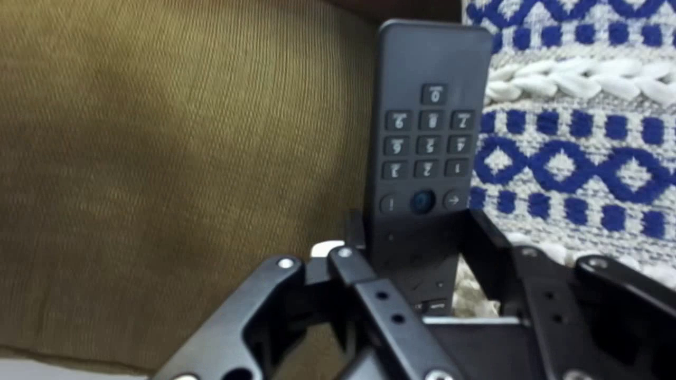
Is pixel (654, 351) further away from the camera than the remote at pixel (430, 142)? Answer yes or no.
no

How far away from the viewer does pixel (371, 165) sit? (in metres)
approx. 0.146 metres

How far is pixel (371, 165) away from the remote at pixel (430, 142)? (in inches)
approx. 0.9 inches

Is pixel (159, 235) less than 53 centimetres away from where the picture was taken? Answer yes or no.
yes

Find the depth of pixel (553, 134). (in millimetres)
approx. 299 millimetres

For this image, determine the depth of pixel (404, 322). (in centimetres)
approx. 8.6 centimetres

